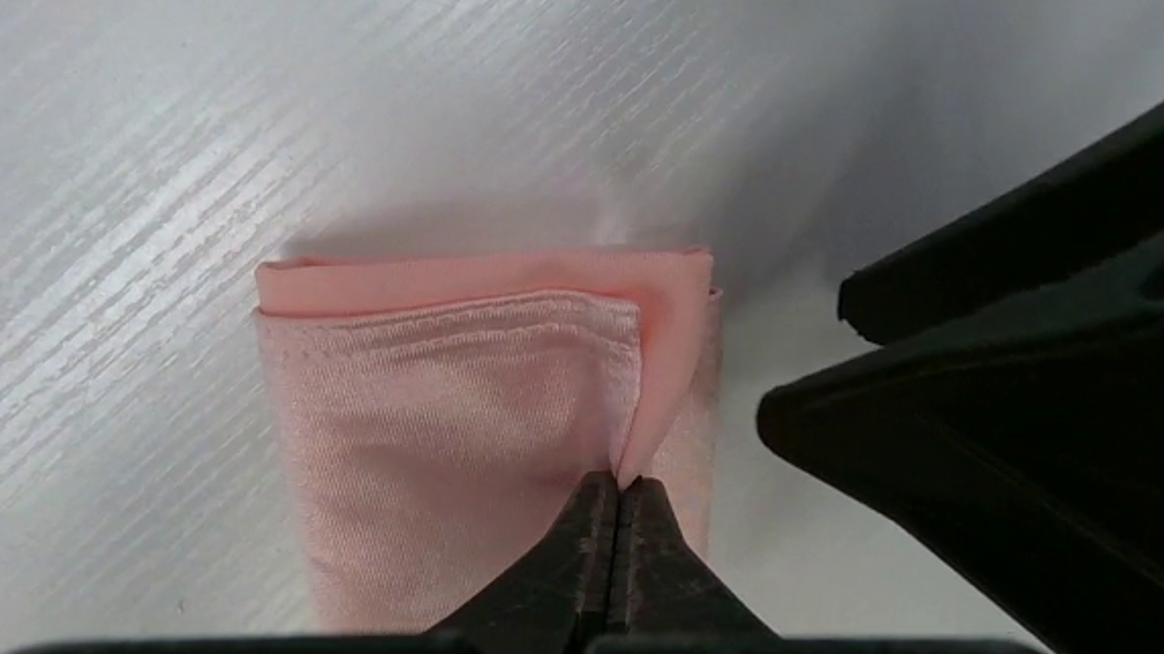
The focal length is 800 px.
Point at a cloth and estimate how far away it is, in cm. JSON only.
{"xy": [449, 390], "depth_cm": 14.8}
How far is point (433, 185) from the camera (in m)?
0.15
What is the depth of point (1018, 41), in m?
0.17
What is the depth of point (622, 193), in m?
0.16
